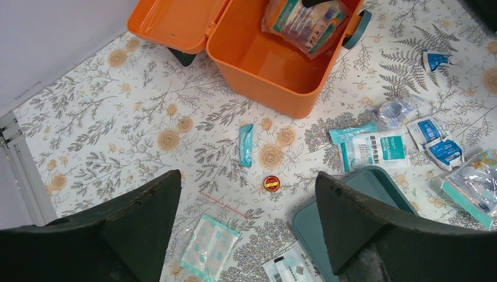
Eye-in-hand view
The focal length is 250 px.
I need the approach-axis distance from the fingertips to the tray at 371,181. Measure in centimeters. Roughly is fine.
Approximately 12 centimeters.

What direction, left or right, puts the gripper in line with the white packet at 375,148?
Confirmed: right.

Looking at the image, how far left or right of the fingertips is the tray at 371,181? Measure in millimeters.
Best guess: 188 millimeters right.

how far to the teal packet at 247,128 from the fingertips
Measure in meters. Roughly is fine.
Distance is 0.27 meters.

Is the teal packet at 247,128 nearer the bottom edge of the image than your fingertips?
No.

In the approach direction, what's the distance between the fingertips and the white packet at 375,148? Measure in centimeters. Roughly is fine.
16 centimeters more.

